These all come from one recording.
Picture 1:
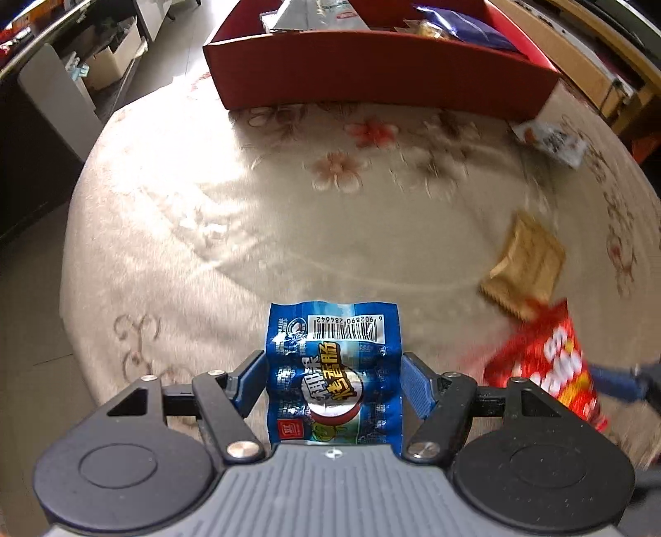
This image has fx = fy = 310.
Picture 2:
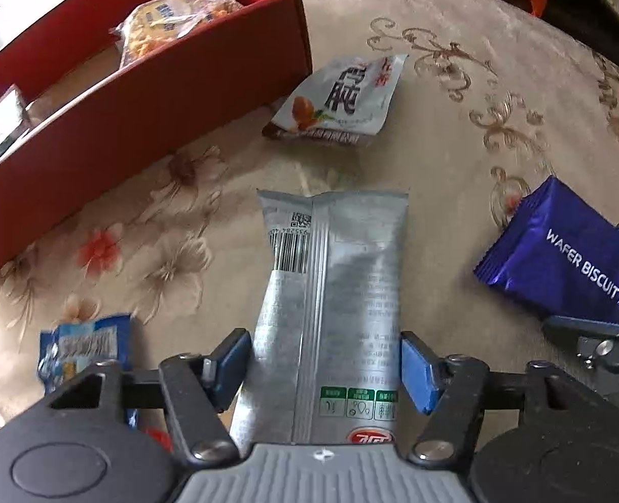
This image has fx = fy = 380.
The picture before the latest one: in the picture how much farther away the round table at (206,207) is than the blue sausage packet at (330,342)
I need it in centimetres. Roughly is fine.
4cm
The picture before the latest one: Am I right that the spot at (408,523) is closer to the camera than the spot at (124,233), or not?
yes
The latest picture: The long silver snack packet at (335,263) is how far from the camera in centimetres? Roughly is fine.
15cm
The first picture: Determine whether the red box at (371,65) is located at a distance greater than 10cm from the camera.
yes
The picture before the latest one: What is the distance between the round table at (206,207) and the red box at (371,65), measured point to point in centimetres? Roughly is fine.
15cm
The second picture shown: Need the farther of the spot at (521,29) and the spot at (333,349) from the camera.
the spot at (521,29)
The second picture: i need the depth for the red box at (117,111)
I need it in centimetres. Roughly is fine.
16cm
